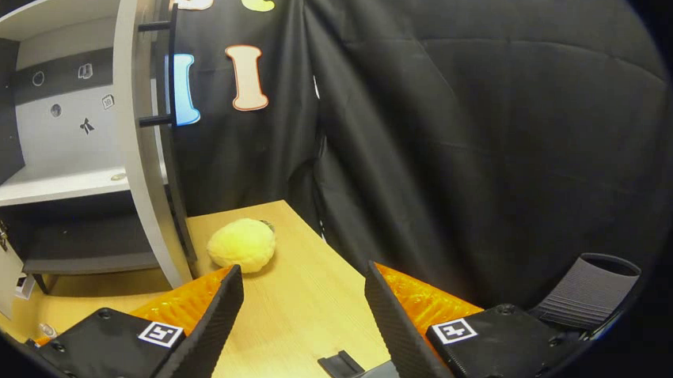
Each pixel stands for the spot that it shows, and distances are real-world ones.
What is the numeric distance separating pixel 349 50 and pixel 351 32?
90 millimetres

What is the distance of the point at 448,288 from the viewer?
2.580 feet

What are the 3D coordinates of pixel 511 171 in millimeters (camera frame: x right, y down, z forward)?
(502, -37, 590)

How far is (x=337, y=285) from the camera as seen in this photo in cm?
59.1

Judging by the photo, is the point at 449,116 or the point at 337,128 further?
the point at 337,128

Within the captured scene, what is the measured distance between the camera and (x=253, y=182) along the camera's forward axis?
1013 millimetres

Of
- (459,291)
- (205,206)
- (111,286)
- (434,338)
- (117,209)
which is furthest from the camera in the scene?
(205,206)

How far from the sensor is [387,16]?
67.8cm

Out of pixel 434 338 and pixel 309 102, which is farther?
pixel 309 102

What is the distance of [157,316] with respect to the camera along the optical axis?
0.075 m

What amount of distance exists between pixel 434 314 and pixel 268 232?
0.608 meters

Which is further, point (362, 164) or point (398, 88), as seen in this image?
point (362, 164)

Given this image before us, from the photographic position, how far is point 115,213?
1.986 ft

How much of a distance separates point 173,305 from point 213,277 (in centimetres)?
3.7

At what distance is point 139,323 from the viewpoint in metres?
0.060

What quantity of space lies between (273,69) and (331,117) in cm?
34.9

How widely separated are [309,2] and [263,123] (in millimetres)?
737

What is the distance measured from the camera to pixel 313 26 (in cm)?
92.0

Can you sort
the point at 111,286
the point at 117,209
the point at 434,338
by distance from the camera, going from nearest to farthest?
the point at 434,338, the point at 111,286, the point at 117,209

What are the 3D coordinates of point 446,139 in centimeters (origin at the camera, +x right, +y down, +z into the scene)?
(33.9, -15.9, 70.0)

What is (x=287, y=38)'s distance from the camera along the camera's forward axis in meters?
0.935

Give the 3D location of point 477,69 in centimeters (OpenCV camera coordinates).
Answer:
(41.9, -36.1, 56.0)

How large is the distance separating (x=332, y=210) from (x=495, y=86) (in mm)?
833
